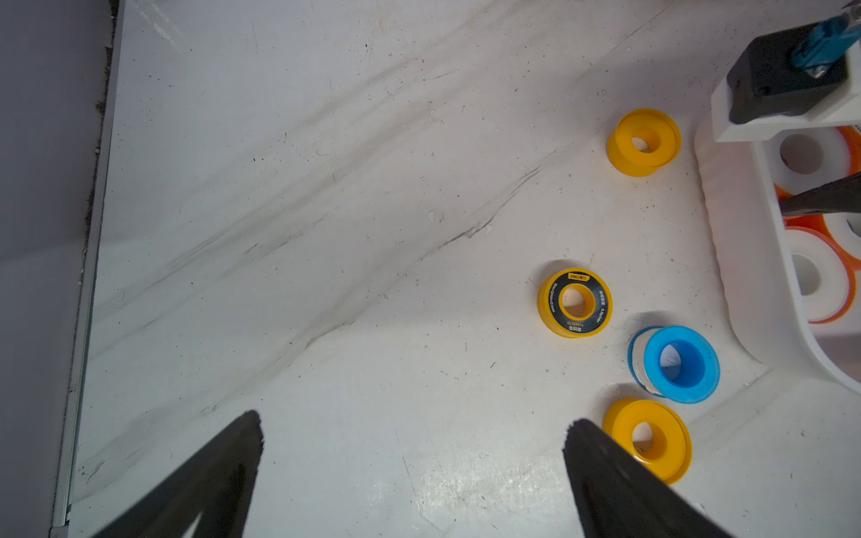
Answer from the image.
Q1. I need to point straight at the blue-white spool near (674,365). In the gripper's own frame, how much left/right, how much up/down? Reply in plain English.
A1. The sideways and vertical offset from the gripper's axis to the blue-white spool near (674,365) is 20.7 cm to the right and 9.4 cm down.

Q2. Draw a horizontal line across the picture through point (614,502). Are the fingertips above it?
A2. Yes.

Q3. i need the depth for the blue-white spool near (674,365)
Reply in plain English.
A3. 25.0 cm from the camera.

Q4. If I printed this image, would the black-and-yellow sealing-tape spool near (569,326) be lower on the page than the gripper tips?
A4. No.

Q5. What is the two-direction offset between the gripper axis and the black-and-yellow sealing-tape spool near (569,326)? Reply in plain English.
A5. It's 11.9 cm to the right and 6.4 cm down.

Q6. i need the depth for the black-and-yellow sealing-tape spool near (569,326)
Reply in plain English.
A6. 24.5 cm from the camera.

